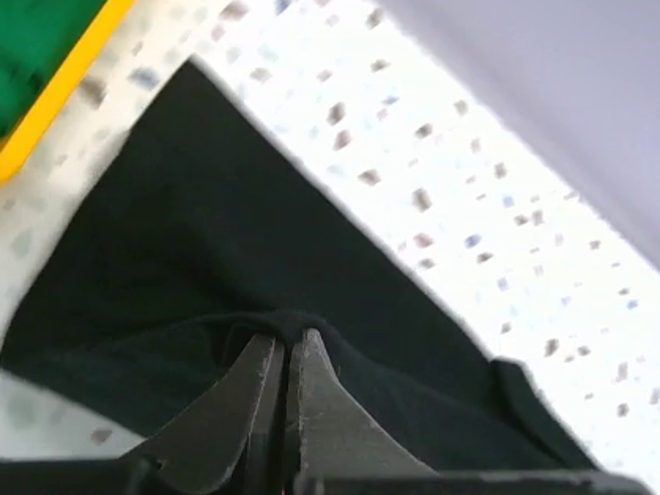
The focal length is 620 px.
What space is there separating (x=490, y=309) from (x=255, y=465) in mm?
536

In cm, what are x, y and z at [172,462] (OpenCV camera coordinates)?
(-1.8, 2.5, 7.1)

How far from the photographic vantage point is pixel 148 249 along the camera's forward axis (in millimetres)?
382

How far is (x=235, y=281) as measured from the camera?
40.3 centimetres

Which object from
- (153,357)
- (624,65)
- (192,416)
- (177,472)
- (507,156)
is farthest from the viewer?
(507,156)

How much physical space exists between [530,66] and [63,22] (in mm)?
449

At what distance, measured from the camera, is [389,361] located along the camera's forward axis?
19.16 inches

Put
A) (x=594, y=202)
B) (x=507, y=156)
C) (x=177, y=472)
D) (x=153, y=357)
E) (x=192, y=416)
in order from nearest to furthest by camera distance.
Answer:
(x=177, y=472) → (x=192, y=416) → (x=153, y=357) → (x=507, y=156) → (x=594, y=202)

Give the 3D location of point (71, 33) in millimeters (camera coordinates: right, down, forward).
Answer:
(-148, -122, 347)

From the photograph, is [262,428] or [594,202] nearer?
[262,428]

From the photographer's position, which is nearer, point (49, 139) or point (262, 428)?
point (262, 428)

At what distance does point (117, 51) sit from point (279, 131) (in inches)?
5.18

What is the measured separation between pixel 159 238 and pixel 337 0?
292 mm

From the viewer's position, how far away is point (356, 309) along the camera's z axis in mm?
477

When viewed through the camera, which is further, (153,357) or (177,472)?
(153,357)

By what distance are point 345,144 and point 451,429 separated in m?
0.251

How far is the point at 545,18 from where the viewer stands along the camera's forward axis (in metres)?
0.560

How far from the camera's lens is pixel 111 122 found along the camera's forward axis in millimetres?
395

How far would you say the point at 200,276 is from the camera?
15.47 inches

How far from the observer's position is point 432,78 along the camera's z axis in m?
0.605

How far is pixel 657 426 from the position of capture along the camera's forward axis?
28.71 inches

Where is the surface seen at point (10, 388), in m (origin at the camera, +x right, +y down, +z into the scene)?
(-0.173, 0.076, 0.330)

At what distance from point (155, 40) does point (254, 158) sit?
0.107 m
